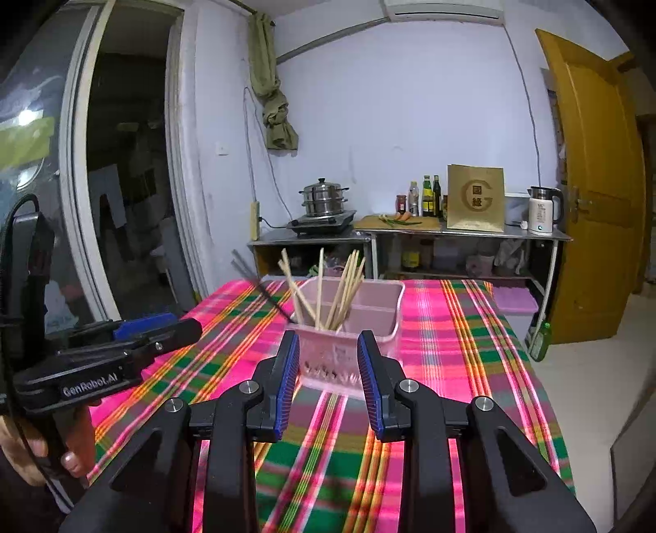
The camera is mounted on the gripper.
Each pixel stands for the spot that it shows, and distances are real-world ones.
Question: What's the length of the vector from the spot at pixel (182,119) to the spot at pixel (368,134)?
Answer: 113.4 centimetres

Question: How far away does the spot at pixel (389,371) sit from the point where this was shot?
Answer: 8.9 centimetres

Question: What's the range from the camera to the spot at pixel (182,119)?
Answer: 96.7 centimetres

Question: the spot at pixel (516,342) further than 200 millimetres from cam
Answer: Yes

